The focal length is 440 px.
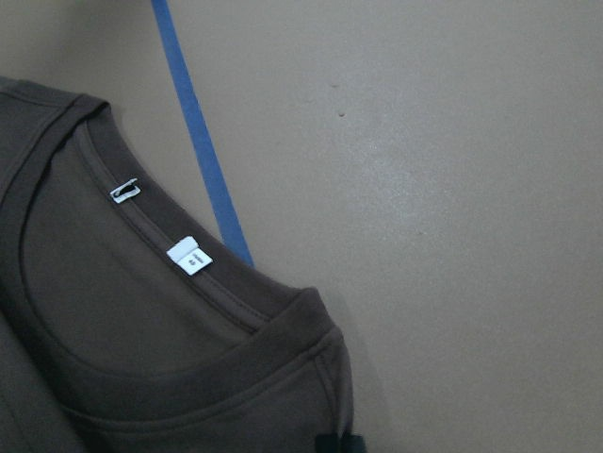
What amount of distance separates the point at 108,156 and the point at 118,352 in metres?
0.108

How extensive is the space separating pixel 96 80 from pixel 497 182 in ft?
0.784

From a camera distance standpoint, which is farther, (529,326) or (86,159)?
(86,159)

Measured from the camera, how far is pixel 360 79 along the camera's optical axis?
0.242m

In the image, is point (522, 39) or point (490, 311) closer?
point (490, 311)

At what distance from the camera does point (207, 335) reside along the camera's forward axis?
0.184m

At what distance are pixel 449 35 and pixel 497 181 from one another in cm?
10.0

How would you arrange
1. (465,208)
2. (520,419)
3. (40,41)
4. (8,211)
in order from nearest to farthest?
(520,419) → (465,208) → (8,211) → (40,41)

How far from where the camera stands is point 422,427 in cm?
15.9

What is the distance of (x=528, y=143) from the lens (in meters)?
0.208

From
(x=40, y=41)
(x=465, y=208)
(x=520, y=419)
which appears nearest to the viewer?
(x=520, y=419)

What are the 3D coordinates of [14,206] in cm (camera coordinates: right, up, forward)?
(-15.4, 1.0, 23.3)

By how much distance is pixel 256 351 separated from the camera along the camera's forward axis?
17.7 cm

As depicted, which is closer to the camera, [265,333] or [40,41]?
[265,333]

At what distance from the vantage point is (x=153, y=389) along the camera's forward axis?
0.583 ft

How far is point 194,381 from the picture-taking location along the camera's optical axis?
6.94 inches

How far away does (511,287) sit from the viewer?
0.584ft

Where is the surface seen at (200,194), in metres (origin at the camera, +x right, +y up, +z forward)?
(-0.052, 0.015, 0.220)

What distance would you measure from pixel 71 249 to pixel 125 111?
0.088 m

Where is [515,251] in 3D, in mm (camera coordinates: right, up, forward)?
(90, -11, 185)

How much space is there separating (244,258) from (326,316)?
0.158 ft

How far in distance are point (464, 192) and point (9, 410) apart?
0.697 ft

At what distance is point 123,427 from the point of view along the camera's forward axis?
174 mm
